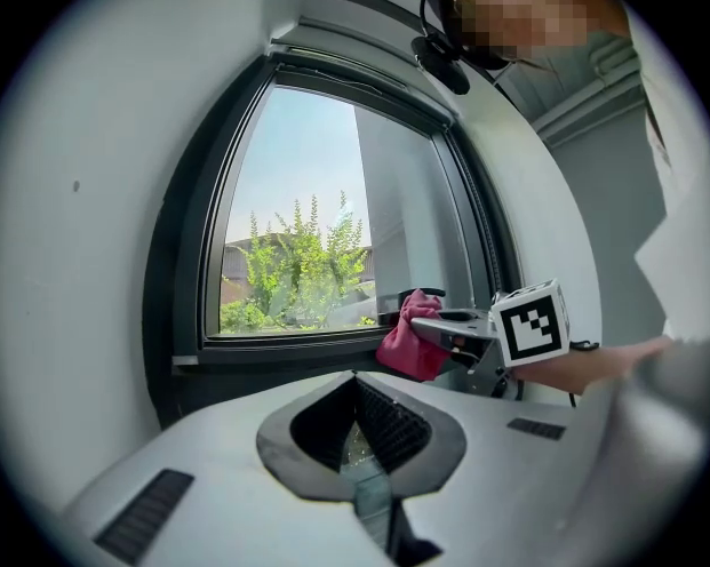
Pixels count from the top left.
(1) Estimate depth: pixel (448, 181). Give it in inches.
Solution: 21.6
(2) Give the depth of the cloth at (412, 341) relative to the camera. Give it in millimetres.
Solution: 228
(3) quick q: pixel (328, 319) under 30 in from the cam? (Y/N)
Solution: Y
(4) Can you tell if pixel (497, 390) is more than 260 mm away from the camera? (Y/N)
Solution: N
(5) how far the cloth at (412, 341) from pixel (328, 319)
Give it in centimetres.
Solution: 16.2
